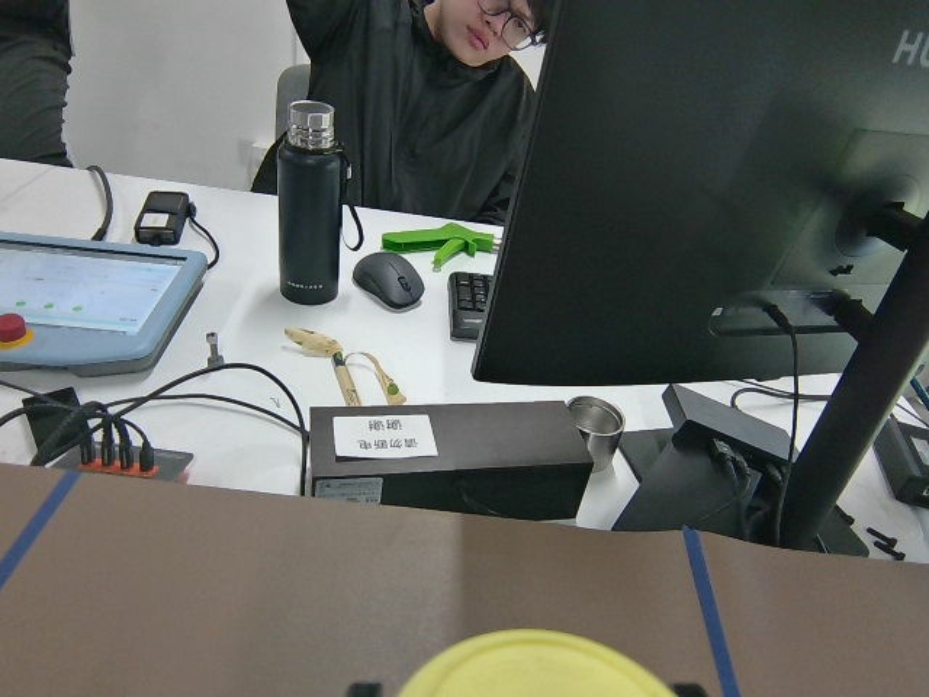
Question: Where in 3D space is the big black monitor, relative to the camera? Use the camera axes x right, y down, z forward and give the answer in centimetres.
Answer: (16.2, -12.2, 41.6)

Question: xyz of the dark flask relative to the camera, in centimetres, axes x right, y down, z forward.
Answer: (-16.4, -19.8, 71.0)

